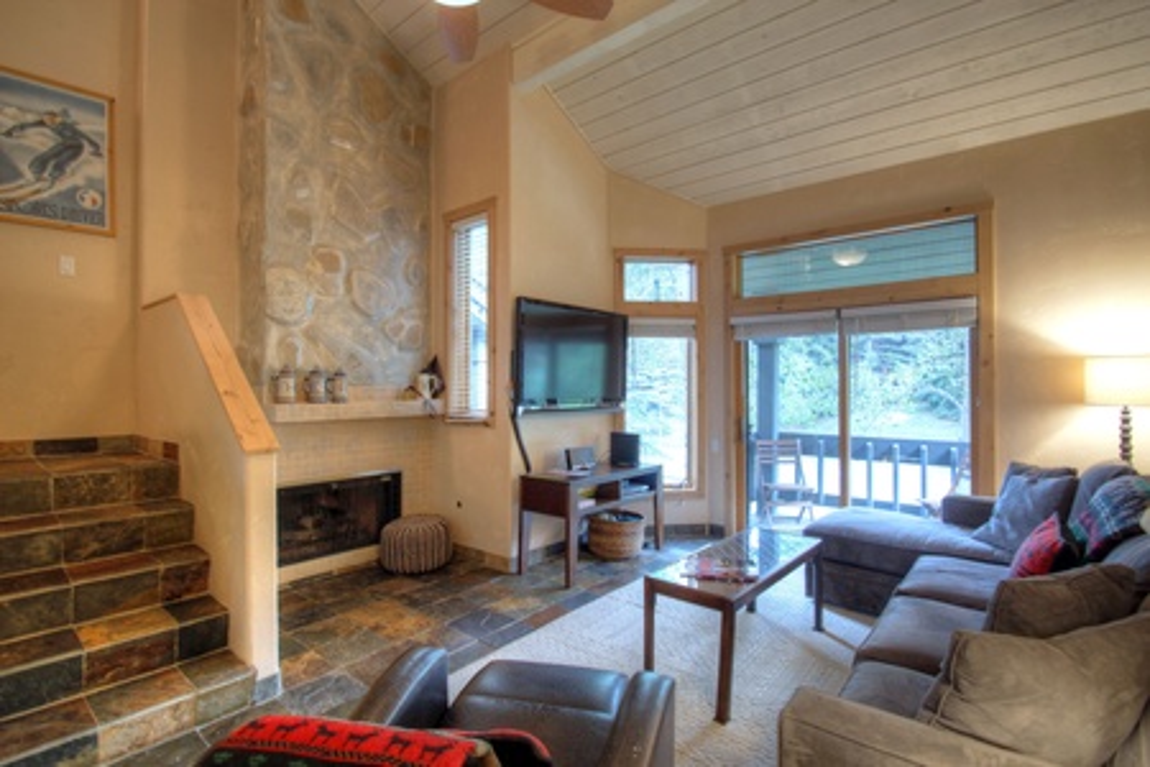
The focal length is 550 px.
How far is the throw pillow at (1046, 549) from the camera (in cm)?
225.6
